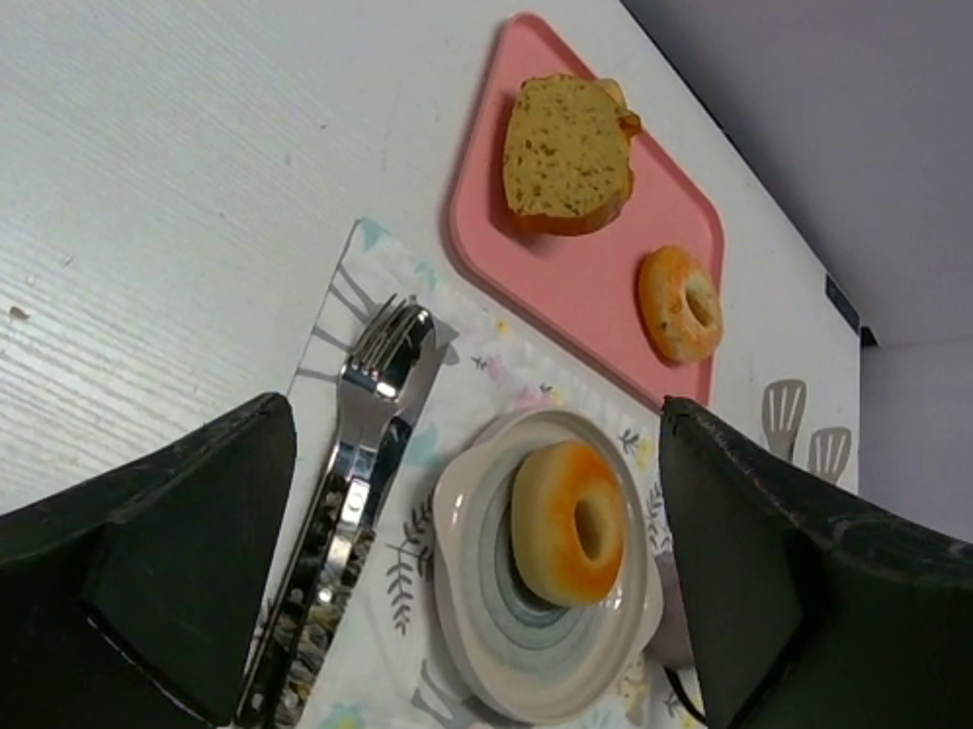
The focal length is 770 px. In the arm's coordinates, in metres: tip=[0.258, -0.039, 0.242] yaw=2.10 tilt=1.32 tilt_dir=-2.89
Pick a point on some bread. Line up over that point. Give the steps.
Bread: pixel (569, 129)
Going straight down, the gripper lands at: (53, 489)
Offset right in the picture ≈ 0.251 m
Offset up in the picture ≈ 0.252 m
Picture right, in the arm's axes = (cos(yaw), sin(yaw)) = (cos(2.10), sin(2.10)) = (-0.505, 0.863)
Picture up, in the arm's axes = (-sin(yaw), cos(yaw)) = (-0.863, -0.505)
Move = offset right × picture right + offset up × picture up = 0.251 × (-0.505, 0.863) + 0.252 × (-0.863, -0.505) = (-0.344, 0.089) m
New position = tip + move = (0.258, -0.039) + (-0.344, 0.089) = (-0.086, 0.050) m
Length of the move = √((-0.344)² + 0.089²) = 0.355 m
Lined up before the move (within 0.02 m)? 0.355 ≥ 0.02, so no
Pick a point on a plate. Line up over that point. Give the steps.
Plate: pixel (536, 661)
Going straight down, the gripper lands at: (53, 489)
Offset right in the picture ≈ 0.276 m
Offset up in the picture ≈ -0.079 m
Picture right, in the arm's axes = (cos(yaw), sin(yaw)) = (cos(2.10), sin(2.10)) = (-0.505, 0.863)
Picture up, in the arm's axes = (-sin(yaw), cos(yaw)) = (-0.863, -0.505)
Move = offset right × picture right + offset up × picture up = 0.276 × (-0.505, 0.863) + (-0.079) × (-0.863, -0.505) = (-0.071, 0.278) m
New position = tip + move = (0.258, -0.039) + (-0.071, 0.278) = (0.187, 0.239) m
Length of the move = √((-0.071)² + 0.278²) = 0.287 m
Lined up before the move (within 0.02 m)? 0.287 ≥ 0.02, so no
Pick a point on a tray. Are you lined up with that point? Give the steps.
Tray: pixel (569, 286)
Going straight down, the gripper lands at: (53, 489)
Offset right in the picture ≈ 0.310 m
Offset up in the picture ≈ 0.170 m
Picture right, in the arm's axes = (cos(yaw), sin(yaw)) = (cos(2.10), sin(2.10)) = (-0.505, 0.863)
Picture up, in the arm's axes = (-sin(yaw), cos(yaw)) = (-0.863, -0.505)
Move = offset right × picture right + offset up × picture up = 0.310 × (-0.505, 0.863) + 0.170 × (-0.863, -0.505) = (-0.303, 0.182) m
New position = tip + move = (0.258, -0.039) + (-0.303, 0.182) = (-0.045, 0.143) m
Length of the move = √((-0.303)² + 0.182²) = 0.353 m
Lined up (within 0.02 m)? 0.353 ≥ 0.02, so no
